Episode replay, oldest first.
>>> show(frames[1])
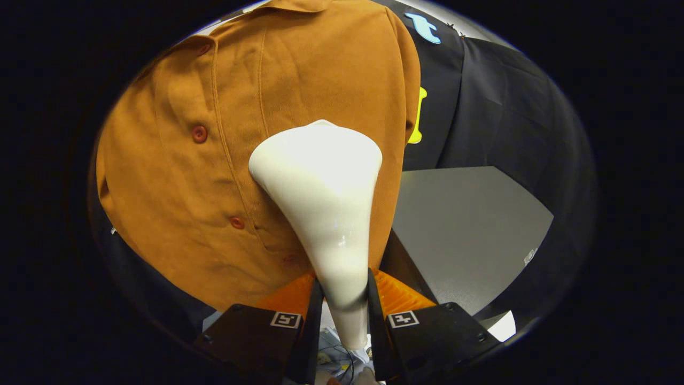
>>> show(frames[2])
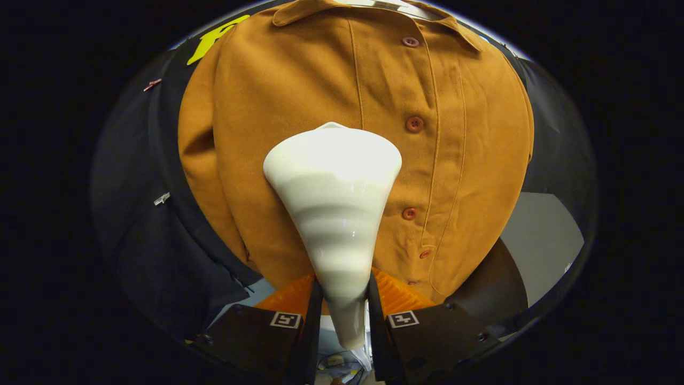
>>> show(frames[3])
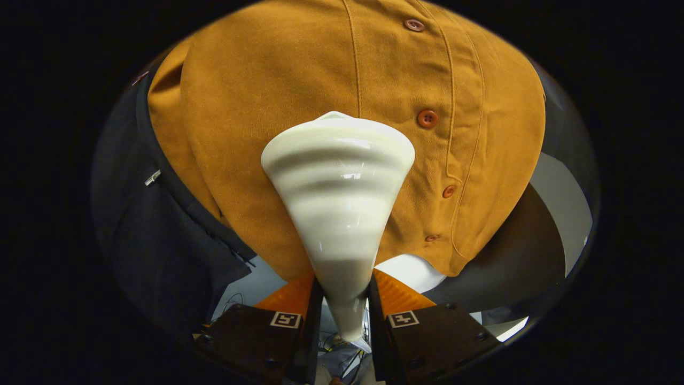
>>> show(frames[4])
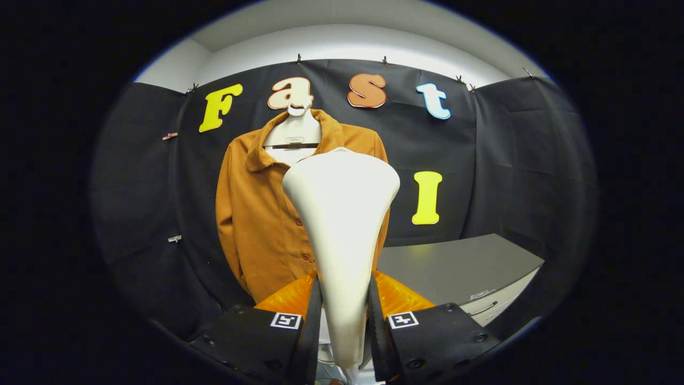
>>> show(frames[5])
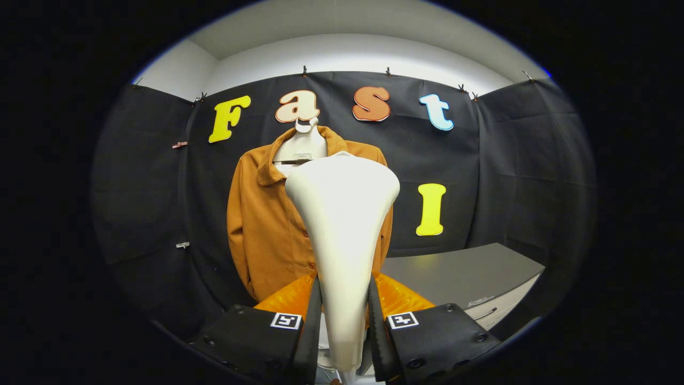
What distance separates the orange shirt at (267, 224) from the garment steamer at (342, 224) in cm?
33.6
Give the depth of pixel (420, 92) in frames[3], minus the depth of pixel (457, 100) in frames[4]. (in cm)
-67.2
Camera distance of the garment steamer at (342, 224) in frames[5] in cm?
11.3
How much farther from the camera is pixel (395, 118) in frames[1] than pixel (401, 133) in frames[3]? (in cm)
2.2
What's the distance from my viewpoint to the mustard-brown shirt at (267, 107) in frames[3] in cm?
9.0
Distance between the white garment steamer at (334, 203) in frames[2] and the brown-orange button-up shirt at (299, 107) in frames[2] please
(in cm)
8.4
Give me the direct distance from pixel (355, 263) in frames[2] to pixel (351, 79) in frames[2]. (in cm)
15.0
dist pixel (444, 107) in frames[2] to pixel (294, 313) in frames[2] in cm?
19.6
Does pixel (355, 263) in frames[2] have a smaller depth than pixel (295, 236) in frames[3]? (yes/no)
yes
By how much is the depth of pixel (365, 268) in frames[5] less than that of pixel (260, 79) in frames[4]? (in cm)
52.6
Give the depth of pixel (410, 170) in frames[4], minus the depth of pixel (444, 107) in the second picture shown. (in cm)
72.2
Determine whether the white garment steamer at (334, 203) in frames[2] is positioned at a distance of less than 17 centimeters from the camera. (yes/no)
yes
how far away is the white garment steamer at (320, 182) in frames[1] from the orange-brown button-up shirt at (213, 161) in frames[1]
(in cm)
8.9
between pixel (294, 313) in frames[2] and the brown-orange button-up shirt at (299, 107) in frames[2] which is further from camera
brown-orange button-up shirt at (299, 107) in frames[2]
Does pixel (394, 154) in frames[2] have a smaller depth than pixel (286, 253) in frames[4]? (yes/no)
yes
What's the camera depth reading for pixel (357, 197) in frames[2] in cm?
11.0
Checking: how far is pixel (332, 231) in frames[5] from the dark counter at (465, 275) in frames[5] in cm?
47.0
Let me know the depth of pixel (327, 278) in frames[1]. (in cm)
10.8
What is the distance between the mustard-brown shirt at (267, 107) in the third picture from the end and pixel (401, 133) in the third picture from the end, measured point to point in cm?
9.3
